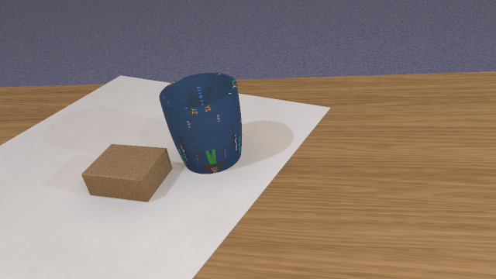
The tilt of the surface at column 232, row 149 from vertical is 9°.
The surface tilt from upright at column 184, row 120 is 1°.
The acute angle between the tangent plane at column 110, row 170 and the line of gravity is 90°.
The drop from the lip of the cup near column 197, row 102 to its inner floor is 68 mm.
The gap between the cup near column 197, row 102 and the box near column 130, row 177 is 8 mm.
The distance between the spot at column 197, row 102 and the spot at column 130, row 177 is 101 mm.
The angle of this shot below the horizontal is 32°.
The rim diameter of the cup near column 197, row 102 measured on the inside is 63 mm.
